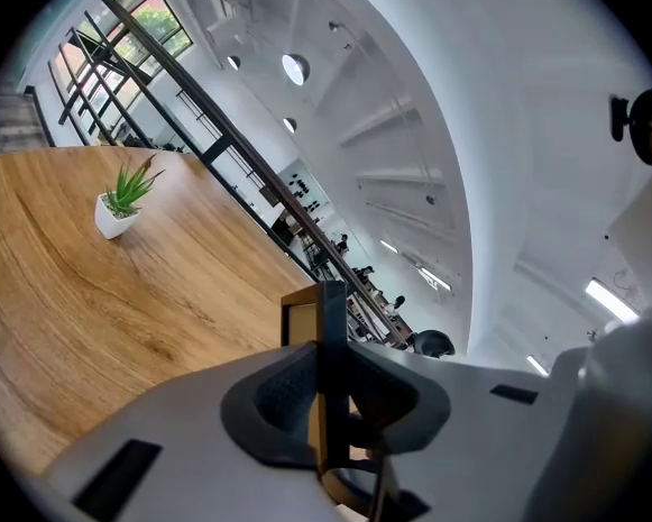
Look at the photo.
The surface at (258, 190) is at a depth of 506.7 centimetres.
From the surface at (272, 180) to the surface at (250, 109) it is 556.2 centimetres.
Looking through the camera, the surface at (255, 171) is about 77.1 centimetres away.
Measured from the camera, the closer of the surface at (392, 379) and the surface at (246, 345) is the surface at (392, 379).
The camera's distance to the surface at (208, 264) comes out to 32.1 centimetres.
